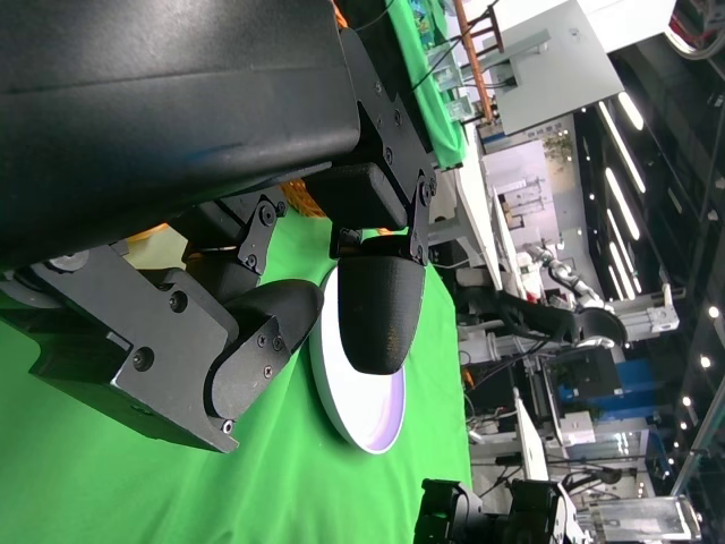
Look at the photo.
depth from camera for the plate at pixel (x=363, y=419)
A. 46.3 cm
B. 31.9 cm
A.
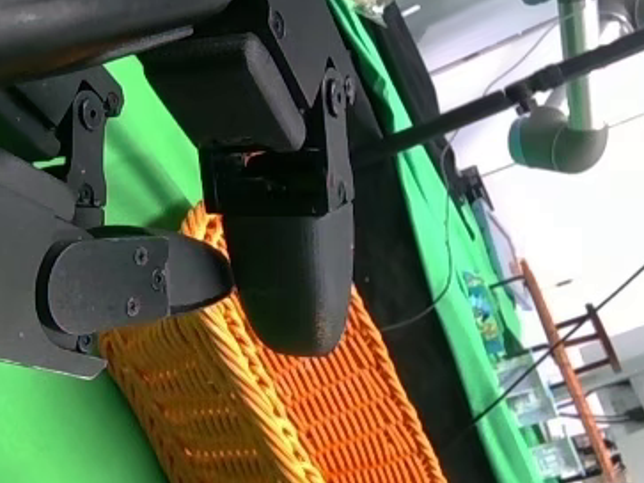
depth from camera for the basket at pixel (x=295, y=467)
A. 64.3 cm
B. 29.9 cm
B.
